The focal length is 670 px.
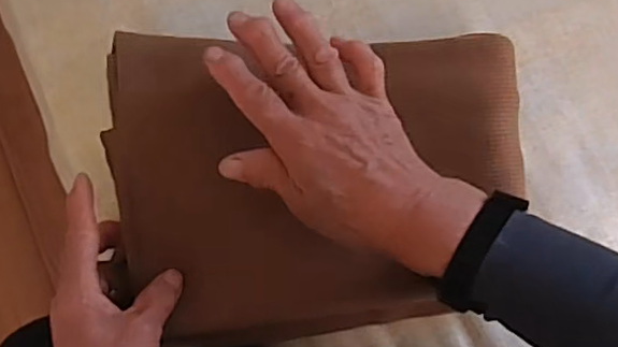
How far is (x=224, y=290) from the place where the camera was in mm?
488

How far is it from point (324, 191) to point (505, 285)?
0.116m

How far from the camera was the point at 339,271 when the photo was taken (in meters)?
0.484

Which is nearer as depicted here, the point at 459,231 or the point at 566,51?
the point at 459,231

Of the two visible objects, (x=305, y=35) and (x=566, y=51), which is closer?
(x=305, y=35)

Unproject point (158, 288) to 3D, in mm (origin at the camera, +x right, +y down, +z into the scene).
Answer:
(-104, 79, 464)

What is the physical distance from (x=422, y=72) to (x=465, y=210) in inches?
5.29

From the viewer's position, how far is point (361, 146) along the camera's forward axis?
15.91 inches

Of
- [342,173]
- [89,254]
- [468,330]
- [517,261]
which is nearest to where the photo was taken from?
[517,261]

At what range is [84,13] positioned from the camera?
1.675ft

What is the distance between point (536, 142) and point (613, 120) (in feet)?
0.222

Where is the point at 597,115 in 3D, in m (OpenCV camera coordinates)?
(0.228, -0.046, 0.522)

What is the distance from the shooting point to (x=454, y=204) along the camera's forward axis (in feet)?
1.263

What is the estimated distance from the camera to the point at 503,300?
1.200 ft

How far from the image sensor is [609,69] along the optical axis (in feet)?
1.724

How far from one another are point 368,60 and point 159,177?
17.2 centimetres

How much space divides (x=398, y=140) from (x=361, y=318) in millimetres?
141

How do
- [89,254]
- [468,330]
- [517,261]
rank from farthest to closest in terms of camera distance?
[468,330] → [89,254] → [517,261]

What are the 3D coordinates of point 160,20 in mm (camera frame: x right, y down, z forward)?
(-113, -117, 507)

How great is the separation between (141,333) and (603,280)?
0.277 m

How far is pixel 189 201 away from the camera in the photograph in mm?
485

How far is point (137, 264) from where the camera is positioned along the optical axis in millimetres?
484

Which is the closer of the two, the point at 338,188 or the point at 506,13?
the point at 338,188
